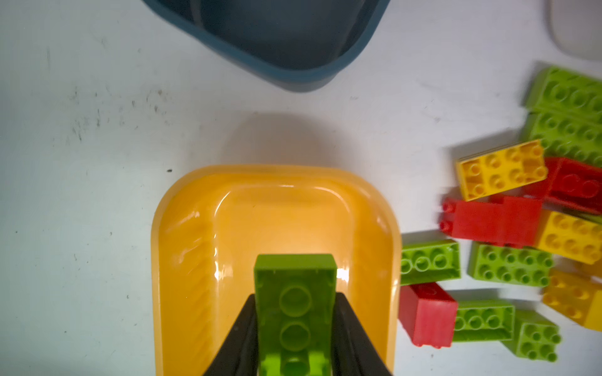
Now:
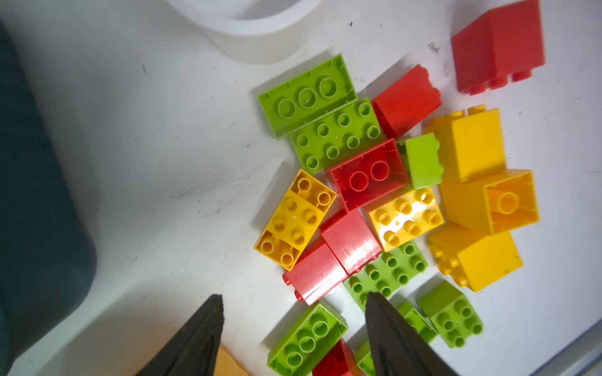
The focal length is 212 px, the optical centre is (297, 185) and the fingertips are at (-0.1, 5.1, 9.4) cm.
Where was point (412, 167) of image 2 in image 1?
out of view
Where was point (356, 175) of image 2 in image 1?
[571, 178]
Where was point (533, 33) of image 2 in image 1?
out of view
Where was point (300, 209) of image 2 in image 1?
[514, 165]
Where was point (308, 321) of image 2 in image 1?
[435, 249]
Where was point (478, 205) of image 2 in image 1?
out of view
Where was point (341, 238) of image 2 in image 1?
[516, 211]
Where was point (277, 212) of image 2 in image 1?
[499, 153]
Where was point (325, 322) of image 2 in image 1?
[446, 260]
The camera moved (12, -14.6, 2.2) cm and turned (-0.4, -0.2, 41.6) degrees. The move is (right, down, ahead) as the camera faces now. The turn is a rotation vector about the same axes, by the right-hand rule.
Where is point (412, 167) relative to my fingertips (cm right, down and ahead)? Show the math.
Same point in image 1: out of view, so can't triangulate
Estimated depth ~ 13.7 cm
Right of the camera = (x - centre x) * depth / focal length = (412 - 297) * 13.7 / 212 = 7.4 cm
Down from the camera = (y - centre y) * depth / focal length = (167 - 185) * 13.7 / 212 = -1.2 cm
From the fingertips = (right, down, depth) - fingertips = (7.4, -1.2, 13.7) - (-0.1, 5.1, 9.4) = (7.5, -6.3, 4.3) cm
Would the fingertips close on that exact spot? no
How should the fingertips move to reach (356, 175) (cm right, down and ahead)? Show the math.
Same point in image 1: (571, 178)
Lens distortion: small
Corrected for the turn = (571, 178) rotated by (0.4, 0.2, -41.6) degrees = (499, -5)
Disparity in y = -5 - 175 = -180 px
Pixels from centre = -5 - 185 = -190 px
Depth = (focal length * move down - pixels from centre * move ahead) / disparity = (212 * (-14.6) - (-190) * 2.2) / (-180) = (-3095.2 - (-418)) / (-180) = -2677.2 / (-180) = 14.9 cm
Right of the camera = (x - centre x) * depth / focal length = (356 - 297) * 14.9 / 212 = 4.1 cm
Down from the camera = (y - centre y) * depth / focal length = (175 - 185) * 14.9 / 212 = -0.7 cm
From the fingertips = (right, down, depth) - fingertips = (4.1, -0.7, 14.9) - (-0.1, 5.1, 9.4) = (4.2, -5.8, 5.5) cm
Would the fingertips close on that exact spot? no
